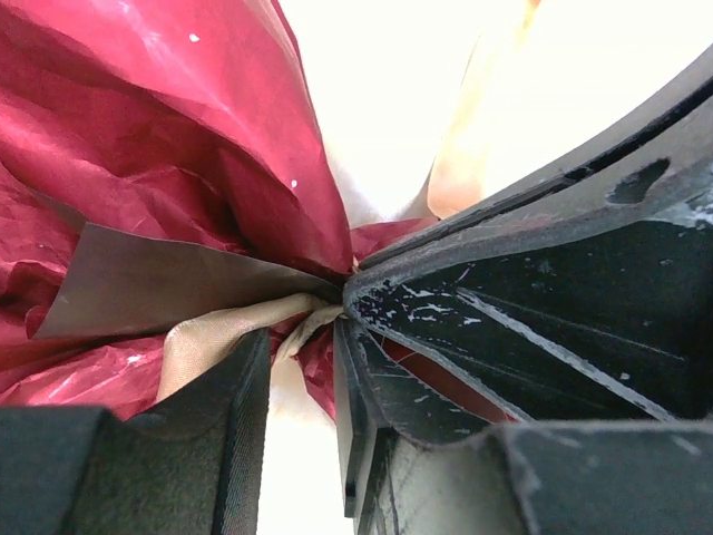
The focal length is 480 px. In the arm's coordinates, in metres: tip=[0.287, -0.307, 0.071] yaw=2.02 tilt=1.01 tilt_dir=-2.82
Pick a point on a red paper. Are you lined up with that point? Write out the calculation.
Red paper: pixel (31, 122)
Going straight down, the gripper lands at: (303, 330)
Error right in the picture ~ -0.080 m
Error up in the picture ~ 0.056 m
Picture right, in the arm's axes = (cos(yaw), sin(yaw)) = (cos(2.02), sin(2.02)) = (-0.434, 0.901)
Picture up, in the arm's axes = (-sin(yaw), cos(yaw)) = (-0.901, -0.434)
Move = error right * picture right + error up * picture up = -0.080 * (-0.434, 0.901) + 0.056 * (-0.901, -0.434) = (-0.016, -0.096) m
New position = tip + move = (0.287, -0.307) + (-0.016, -0.096) = (0.271, -0.403) m
Distance to move = sqrt((-0.016)**2 + (-0.096)**2) = 0.097 m
Lined up (within 0.02 m)? 0.097 >= 0.02, so no
